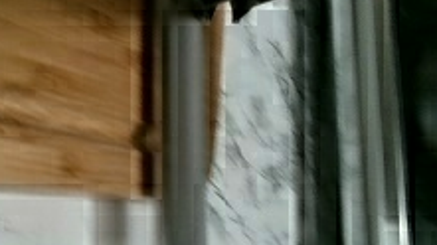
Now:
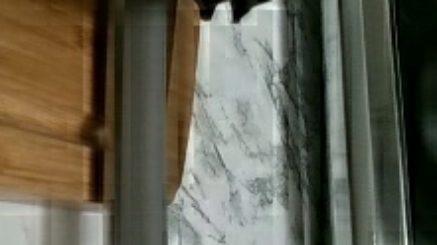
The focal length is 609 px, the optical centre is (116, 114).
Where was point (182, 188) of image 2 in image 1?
[208, 179]
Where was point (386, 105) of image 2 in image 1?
[386, 97]
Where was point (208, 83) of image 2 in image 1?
[227, 84]
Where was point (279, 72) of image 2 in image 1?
[289, 68]
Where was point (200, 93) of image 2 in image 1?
[221, 94]
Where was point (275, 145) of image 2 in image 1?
[285, 135]
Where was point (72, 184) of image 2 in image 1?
[129, 183]
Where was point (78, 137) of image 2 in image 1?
[130, 143]
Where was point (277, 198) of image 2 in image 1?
[287, 182]
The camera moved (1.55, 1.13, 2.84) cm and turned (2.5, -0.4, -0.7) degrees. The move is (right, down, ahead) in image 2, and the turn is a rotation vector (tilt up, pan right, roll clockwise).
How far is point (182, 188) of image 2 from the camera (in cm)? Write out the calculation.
Same point in image 1: (208, 179)
Lens distortion: small
Without the rotation = (208, 179) rotated by (-2.5, 0.4, 0.7) degrees = (212, 207)
Parallax in x = 212 - 182 = 30 px
Pixels from centre = 212 - 116 = 96 px
Depth = (focal length * move right - pixels from centre * move ahead) / parallax = (609 * 1.55 - 96 * 2.84) / 30 = (943.95 - 272.64) / 30 = 671.31 / 30 = 22.4 cm
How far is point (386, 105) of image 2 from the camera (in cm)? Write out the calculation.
Same point in image 1: (386, 97)
Lens distortion: small
Without the rotation = (386, 97) rotated by (-2.5, 0.4, 0.7) degrees = (391, 127)
Parallax in y = 127 - 105 = 22 px
Pixels from centre = 127 - 114 = 13 px
Depth = (focal length * move down - pixels from centre * move ahead) / parallax = (609 * 1.13 - 13 * 2.84) / 22 = (688.17 - 36.92) / 22 = 651.25 / 22 = 29.6 cm
